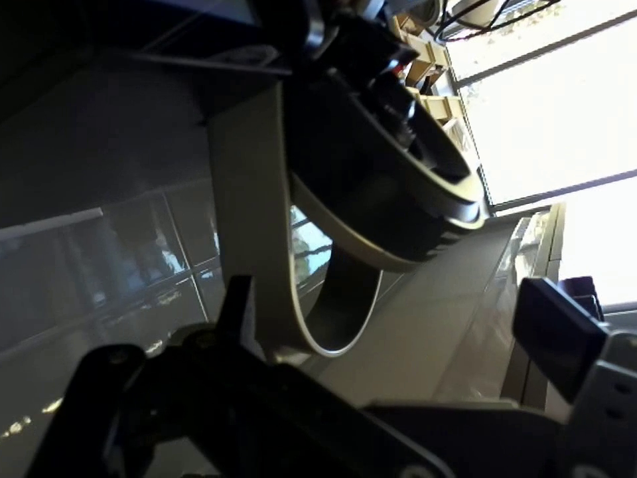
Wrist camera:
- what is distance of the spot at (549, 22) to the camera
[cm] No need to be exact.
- Somewhere near 296 cm.
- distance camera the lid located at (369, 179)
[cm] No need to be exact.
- 17 cm from the camera.
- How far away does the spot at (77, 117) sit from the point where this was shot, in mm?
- Looks like 127 mm.
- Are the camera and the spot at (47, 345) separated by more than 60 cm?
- nope
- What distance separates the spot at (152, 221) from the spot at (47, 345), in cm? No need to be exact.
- ~18 cm
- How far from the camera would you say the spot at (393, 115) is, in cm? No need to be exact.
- 21 cm.
